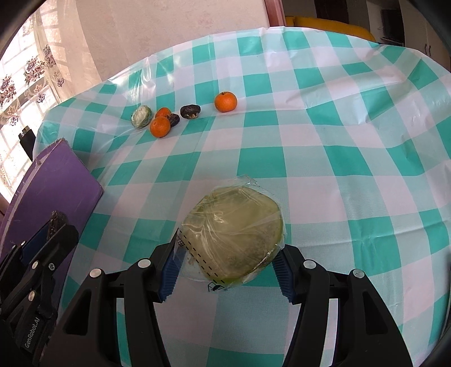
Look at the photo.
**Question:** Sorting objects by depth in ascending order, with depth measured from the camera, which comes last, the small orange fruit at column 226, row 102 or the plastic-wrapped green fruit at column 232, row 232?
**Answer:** the small orange fruit

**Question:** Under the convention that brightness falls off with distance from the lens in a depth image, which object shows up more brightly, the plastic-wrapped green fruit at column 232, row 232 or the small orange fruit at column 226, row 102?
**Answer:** the plastic-wrapped green fruit

